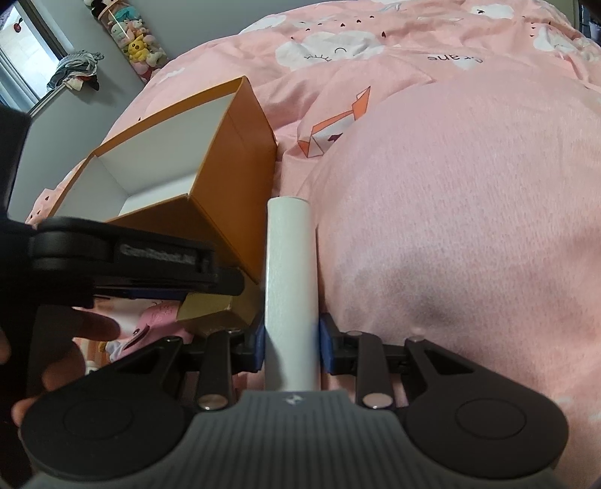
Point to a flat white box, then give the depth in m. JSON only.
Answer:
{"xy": [291, 271], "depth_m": 0.132}

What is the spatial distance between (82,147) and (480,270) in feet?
6.463

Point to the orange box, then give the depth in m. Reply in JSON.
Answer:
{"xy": [240, 151], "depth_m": 0.244}

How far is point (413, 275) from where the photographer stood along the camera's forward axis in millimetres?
95

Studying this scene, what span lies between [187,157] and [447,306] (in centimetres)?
40.2

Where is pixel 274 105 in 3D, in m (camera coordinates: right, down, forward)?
(-0.030, -0.210, 0.361)

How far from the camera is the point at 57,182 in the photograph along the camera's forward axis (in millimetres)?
1155

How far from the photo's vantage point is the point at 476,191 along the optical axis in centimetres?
8.9

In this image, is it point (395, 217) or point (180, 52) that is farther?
point (180, 52)

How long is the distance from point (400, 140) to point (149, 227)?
0.582 feet

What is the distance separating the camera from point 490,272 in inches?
2.95

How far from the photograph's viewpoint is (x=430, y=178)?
106 mm

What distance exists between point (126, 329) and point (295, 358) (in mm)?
262

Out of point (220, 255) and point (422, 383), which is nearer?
point (422, 383)

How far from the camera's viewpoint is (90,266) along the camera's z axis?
91 mm

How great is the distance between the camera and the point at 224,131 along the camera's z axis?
218 mm

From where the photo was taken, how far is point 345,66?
0.303m

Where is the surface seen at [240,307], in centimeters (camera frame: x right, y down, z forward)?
(-4.0, 4.0, 20.6)
